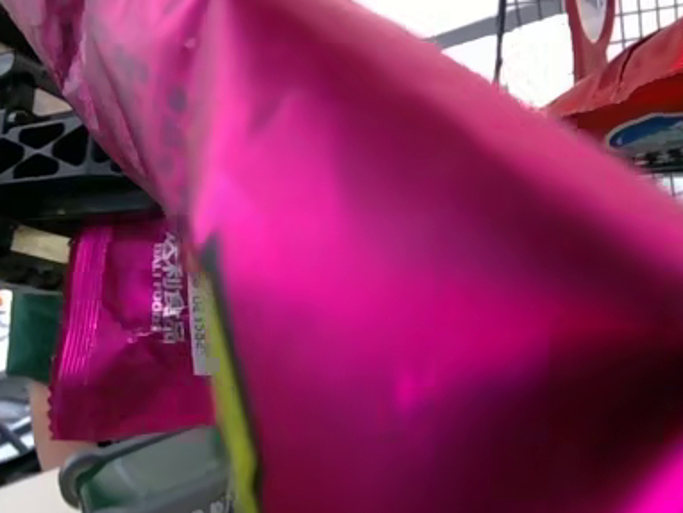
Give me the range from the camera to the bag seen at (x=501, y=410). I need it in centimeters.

approx. 6.9 cm

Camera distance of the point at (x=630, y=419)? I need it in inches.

approx. 2.6 in

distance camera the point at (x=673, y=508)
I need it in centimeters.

approx. 6.4 cm

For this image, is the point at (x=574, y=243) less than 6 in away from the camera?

yep

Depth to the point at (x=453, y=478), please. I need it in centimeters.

approx. 7.0 cm

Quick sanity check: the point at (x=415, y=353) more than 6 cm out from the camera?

yep

